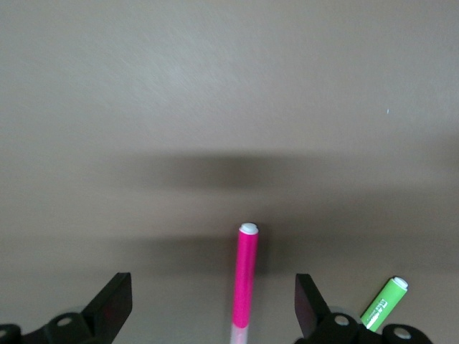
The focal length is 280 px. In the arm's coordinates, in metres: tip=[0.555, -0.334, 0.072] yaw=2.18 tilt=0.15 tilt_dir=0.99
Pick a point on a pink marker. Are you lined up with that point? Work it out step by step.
Pink marker: pixel (247, 239)
Spot straight below the gripper: (214, 226)
Error right in the picture ≈ 0.027 m
Error up in the picture ≈ -0.009 m
Picture right, in the arm's axes = (cos(yaw), sin(yaw)) = (cos(2.18), sin(2.18)) = (-0.572, 0.820)
Picture up, in the arm's axes = (-sin(yaw), cos(yaw)) = (-0.820, -0.572)
Move = error right * picture right + error up * picture up = 0.027 * (-0.572, 0.820) + (-0.009) * (-0.820, -0.572) = (-0.008, 0.027) m
Target = tip + move = (0.555, -0.334) + (-0.008, 0.027) = (0.547, -0.307) m
Length of the move = sqrt((-0.008)^2 + 0.027^2) = 0.028 m
Lined up (within 0.02 m)? 0.028 >= 0.02, so no
